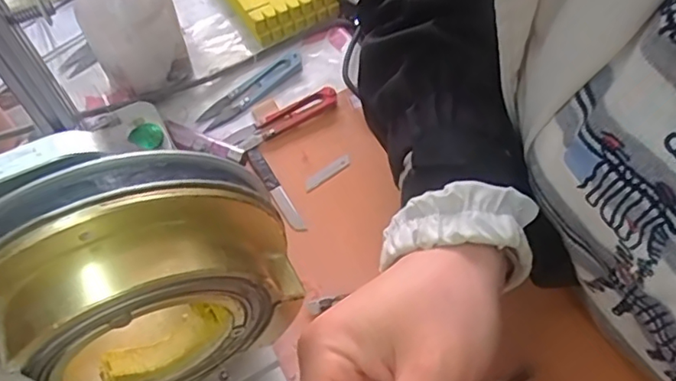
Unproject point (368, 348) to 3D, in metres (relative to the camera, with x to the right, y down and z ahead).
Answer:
(0.012, 0.062, 0.221)

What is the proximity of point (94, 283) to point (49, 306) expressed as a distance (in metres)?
0.02

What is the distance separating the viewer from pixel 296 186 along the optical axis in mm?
408

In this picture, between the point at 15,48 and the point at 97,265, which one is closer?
the point at 97,265

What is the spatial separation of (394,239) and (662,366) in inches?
5.23

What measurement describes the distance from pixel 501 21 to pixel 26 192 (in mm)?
190

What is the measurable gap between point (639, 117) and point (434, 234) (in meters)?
0.09

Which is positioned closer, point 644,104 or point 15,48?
point 644,104

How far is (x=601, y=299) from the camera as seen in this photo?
273 mm

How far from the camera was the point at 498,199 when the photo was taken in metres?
0.26

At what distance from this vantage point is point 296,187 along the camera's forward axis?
40.8 cm

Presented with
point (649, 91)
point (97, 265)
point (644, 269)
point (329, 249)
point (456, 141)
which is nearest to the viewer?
point (97, 265)

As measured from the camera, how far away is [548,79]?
0.801ft

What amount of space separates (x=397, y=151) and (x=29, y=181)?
0.19 meters

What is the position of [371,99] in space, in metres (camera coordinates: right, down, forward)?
(0.020, -0.054, 0.329)

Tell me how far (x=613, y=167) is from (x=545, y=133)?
0.04m

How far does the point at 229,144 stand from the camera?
42.4 centimetres

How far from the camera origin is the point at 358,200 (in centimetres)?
39.7

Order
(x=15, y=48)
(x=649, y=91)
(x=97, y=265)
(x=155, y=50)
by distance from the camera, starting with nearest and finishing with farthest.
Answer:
1. (x=97, y=265)
2. (x=649, y=91)
3. (x=15, y=48)
4. (x=155, y=50)

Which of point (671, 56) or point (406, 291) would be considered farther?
point (406, 291)

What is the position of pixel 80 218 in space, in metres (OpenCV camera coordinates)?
(-0.074, 0.008, 0.162)

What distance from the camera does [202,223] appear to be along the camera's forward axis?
0.19 meters

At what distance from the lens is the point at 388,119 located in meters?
0.32
